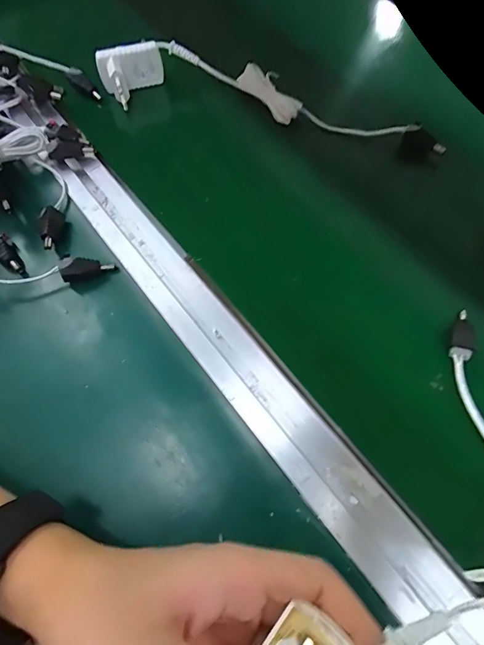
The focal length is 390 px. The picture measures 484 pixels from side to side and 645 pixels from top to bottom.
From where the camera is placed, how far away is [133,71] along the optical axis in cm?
37.4

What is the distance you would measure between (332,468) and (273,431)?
44 millimetres

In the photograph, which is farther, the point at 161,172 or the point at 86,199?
the point at 161,172

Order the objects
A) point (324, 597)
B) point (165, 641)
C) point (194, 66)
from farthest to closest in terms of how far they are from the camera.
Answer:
point (194, 66), point (324, 597), point (165, 641)

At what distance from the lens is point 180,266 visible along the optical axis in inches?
11.82

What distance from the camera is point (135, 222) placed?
1.060 feet

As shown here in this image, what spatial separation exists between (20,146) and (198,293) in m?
0.206

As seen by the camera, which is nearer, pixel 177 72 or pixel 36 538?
pixel 36 538

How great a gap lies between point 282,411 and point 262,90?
1.005 ft

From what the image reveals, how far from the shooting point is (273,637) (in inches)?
6.42

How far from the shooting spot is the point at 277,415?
0.869 feet

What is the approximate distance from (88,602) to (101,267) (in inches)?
8.37

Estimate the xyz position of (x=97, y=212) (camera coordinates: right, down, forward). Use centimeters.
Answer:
(-12.1, -9.3, 32.5)

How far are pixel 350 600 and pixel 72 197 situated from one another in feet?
1.111

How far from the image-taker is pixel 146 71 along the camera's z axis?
0.386 meters

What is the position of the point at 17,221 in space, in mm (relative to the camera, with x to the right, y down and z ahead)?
(-193, -87, 333)

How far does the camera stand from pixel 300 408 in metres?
0.268

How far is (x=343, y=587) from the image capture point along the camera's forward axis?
17.0 cm

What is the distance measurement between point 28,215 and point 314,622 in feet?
1.179

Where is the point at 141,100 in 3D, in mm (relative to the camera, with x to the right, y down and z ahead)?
(-105, -231, 403)

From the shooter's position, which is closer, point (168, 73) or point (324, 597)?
point (324, 597)

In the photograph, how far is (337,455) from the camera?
0.252m

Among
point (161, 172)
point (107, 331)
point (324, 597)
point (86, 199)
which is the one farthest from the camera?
point (161, 172)
